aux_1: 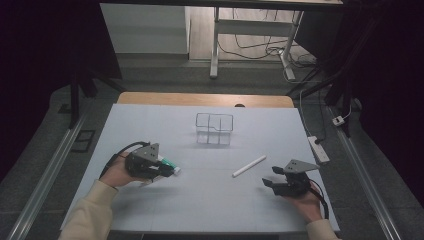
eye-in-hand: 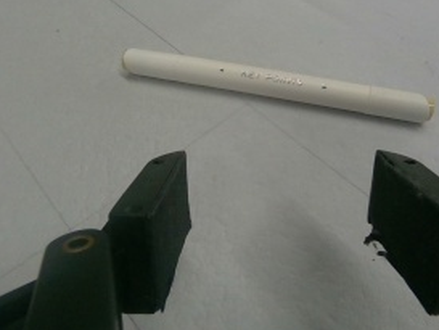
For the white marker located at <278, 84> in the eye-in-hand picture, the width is 12 mm.
